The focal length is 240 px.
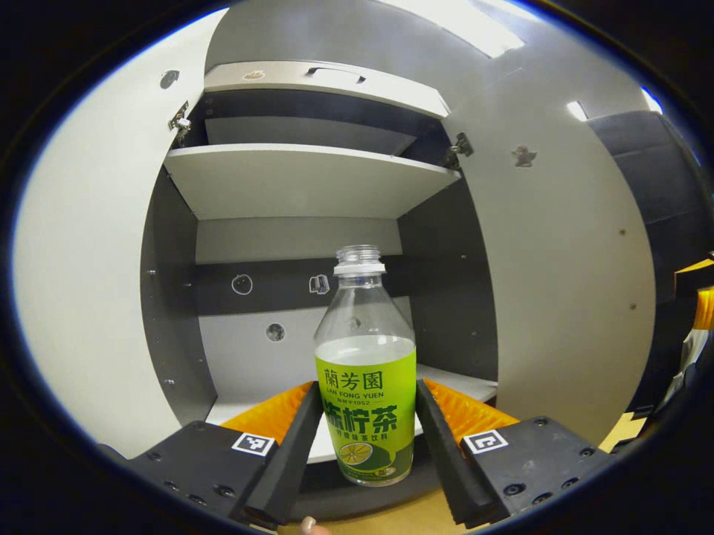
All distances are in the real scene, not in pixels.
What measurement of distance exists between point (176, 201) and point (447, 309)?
22.18 inches

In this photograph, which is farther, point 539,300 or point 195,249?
point 195,249

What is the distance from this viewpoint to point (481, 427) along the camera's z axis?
0.237 feet

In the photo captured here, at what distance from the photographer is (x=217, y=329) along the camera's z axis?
0.409m

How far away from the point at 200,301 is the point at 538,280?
0.591 meters

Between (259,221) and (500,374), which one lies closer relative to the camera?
(500,374)

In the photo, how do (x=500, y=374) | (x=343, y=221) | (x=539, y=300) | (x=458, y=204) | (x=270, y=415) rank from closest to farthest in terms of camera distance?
(x=270, y=415)
(x=539, y=300)
(x=500, y=374)
(x=458, y=204)
(x=343, y=221)

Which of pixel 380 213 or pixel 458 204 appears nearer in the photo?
pixel 458 204

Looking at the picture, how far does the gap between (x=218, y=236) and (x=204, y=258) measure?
0.197 ft

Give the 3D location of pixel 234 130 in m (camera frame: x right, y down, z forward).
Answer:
(-0.260, -0.327, 0.371)

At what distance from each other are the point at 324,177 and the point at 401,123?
0.241m

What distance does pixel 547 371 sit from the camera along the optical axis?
0.224 meters

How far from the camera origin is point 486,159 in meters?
0.315

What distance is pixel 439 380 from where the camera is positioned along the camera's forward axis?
435mm

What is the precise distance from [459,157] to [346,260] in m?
0.382

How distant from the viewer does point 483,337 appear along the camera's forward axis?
0.370m

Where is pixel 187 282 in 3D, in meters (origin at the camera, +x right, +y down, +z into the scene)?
(-0.314, 0.030, 0.357)

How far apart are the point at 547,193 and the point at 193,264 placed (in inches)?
24.57

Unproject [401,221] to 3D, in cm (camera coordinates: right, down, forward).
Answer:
(11.6, -13.6, 60.0)

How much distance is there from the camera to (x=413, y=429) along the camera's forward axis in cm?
12.2

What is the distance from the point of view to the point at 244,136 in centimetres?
39.9

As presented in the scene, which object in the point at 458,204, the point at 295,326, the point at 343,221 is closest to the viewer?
the point at 458,204

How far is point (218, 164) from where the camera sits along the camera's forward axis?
0.274m
